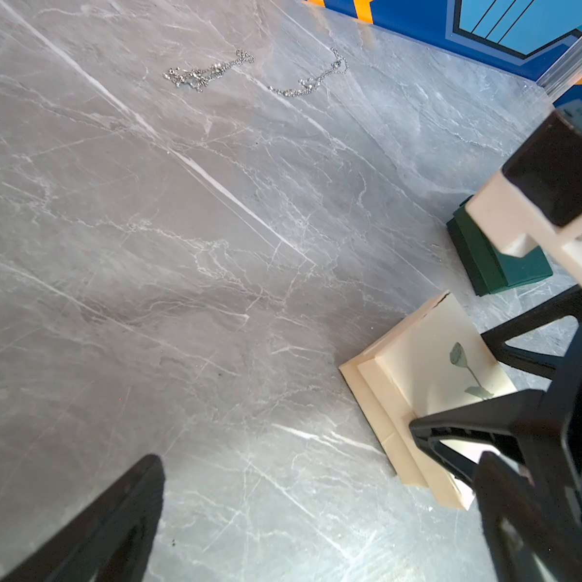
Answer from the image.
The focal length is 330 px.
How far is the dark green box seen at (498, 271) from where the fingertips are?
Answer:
about 27.0 cm
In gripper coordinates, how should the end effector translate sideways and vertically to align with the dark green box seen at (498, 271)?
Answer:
right: 16.3 cm and down: 3.7 cm
